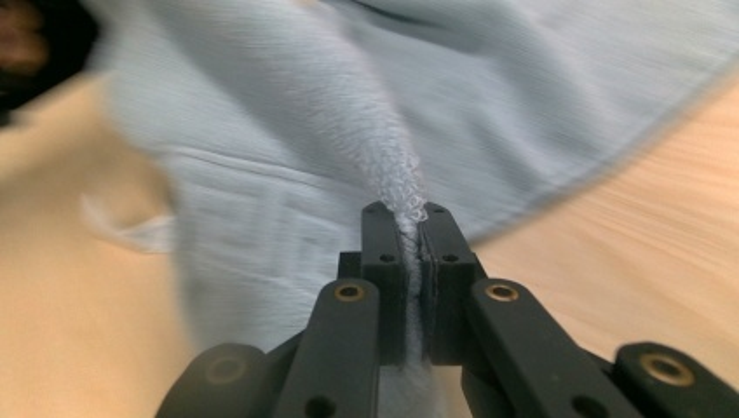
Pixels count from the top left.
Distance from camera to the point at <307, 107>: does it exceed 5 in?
Yes.
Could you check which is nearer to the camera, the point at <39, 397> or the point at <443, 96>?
The point at <39, 397>.
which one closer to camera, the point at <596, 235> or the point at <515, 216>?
The point at <596, 235>.
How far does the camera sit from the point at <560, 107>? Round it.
~8 in.
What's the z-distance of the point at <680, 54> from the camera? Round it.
~8 in.
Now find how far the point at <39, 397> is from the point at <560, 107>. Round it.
~12 in.
